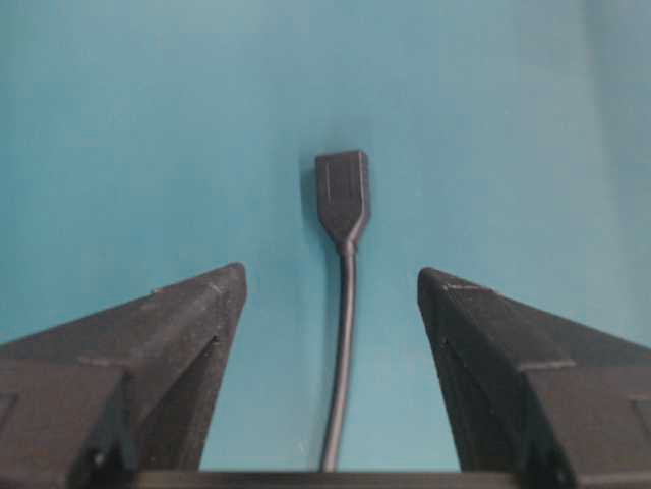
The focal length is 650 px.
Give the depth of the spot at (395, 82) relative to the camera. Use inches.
I'd say 10.1 inches.
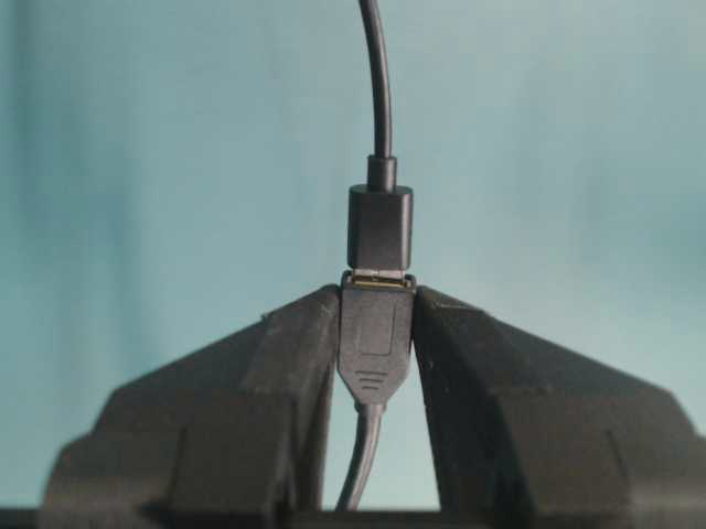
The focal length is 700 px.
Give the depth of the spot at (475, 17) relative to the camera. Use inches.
I'd say 11.1 inches.
